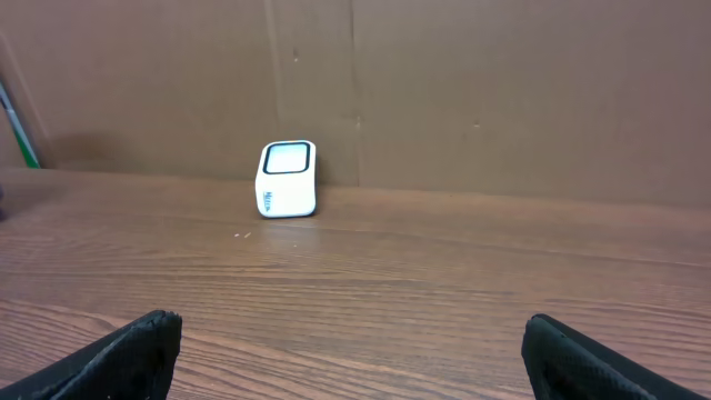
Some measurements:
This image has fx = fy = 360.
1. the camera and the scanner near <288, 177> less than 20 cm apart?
No.
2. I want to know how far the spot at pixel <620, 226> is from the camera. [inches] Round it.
I'd estimate 19 in.
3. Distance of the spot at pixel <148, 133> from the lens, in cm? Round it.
Its depth is about 75 cm.
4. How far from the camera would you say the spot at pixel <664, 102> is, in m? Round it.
I'd say 0.49 m.
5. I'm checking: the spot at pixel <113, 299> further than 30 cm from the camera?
Yes.
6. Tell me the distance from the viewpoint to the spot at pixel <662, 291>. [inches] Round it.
Its depth is about 14 in.
